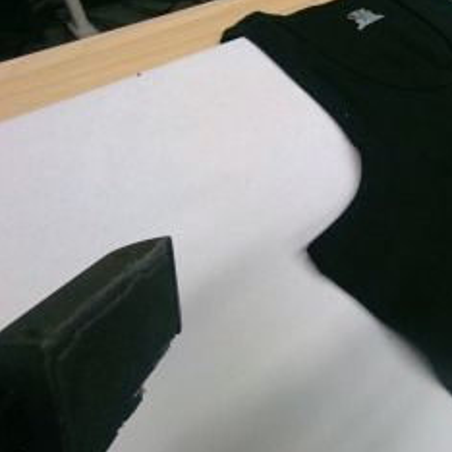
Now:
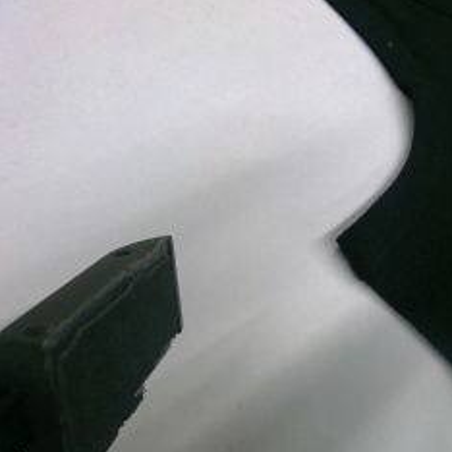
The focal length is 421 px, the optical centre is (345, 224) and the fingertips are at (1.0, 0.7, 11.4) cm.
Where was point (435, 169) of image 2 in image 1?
[375, 198]
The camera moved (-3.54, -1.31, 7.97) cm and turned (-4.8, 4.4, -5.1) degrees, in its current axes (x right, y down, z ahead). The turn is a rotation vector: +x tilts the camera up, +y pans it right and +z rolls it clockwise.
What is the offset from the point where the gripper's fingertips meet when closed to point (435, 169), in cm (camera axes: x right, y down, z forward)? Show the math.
Same point in image 1: (375, 198)
Lens distortion: small
Without the rotation = (375, 198) rotated by (4.8, -4.4, 5.1) degrees = (347, 164)
Shift in x = 347 - 435 = -88 px
Pixels from centre = 347 - 345 = 2 px
Depth = (focal length * move right - pixels from centre * move ahead) / shift = (421 * (-3.54) - 2 * 7.97) / (-88) = (-1490.34 - 15.94) / (-88) = -1506.28 / (-88) = 17.1 cm
Right of the camera = (x - centre x) * depth / focal length = (435 - 345) * 17.1 / 421 = 3.7 cm
Down from the camera = (y - centre y) * depth / focal length = (169 - 224) * 17.1 / 421 = -2.2 cm
From the fingertips = (right, down, depth) - fingertips = (3.7, -2.2, 17.1) - (1.0, 0.7, 11.4) = (2.7, -2.9, 5.7) cm
Is that point where the fingertips would close? no
